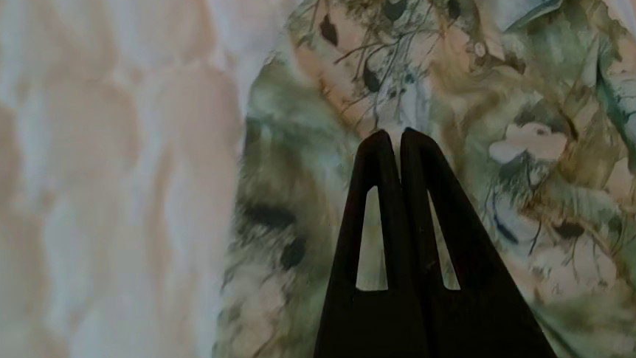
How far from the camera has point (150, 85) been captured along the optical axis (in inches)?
12.43

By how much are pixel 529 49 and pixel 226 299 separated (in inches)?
12.60

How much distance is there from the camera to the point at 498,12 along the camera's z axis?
1.317 feet

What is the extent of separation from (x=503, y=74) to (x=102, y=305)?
30.5 cm

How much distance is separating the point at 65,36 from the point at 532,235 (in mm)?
327

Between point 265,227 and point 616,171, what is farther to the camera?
point 616,171

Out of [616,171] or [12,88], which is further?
[616,171]

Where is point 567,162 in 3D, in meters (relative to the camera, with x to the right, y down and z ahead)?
(0.200, -0.014, 0.367)

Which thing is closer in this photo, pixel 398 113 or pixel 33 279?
pixel 33 279

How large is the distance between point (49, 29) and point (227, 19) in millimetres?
111

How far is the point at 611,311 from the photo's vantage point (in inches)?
12.23

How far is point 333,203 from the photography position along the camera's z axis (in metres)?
0.309

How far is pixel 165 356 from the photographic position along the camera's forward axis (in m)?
0.273

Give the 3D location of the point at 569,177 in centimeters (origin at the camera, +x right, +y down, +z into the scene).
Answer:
(19.9, -0.1, 36.1)

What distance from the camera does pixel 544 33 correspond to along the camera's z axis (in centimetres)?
40.0

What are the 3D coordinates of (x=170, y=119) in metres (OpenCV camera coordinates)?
(-0.094, -0.039, 0.313)

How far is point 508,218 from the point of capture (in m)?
0.305

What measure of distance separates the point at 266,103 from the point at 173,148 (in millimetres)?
65

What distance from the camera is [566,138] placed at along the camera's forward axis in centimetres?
30.8

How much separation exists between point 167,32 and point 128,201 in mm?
118

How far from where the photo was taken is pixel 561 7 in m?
0.402
